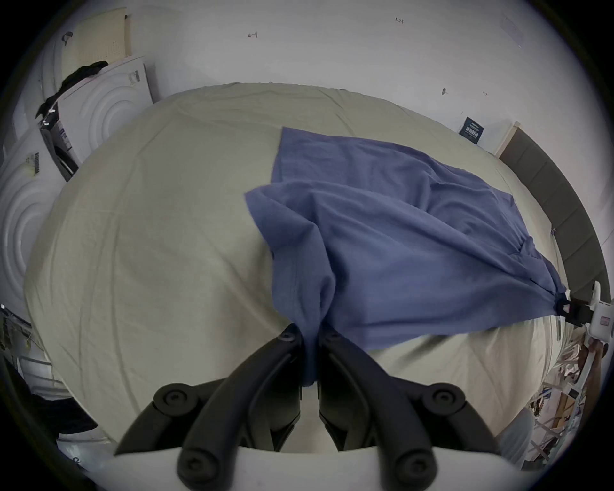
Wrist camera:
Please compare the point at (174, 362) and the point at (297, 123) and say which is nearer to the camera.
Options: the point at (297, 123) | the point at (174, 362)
the point at (174, 362)
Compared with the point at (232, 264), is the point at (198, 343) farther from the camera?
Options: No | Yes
No
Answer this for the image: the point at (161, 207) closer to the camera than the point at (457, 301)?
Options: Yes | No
No
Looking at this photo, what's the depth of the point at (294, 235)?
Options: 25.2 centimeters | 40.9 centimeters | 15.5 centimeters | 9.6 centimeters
15.5 centimeters
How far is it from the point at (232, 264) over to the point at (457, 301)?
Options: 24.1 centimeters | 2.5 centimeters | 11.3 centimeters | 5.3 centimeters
24.1 centimeters
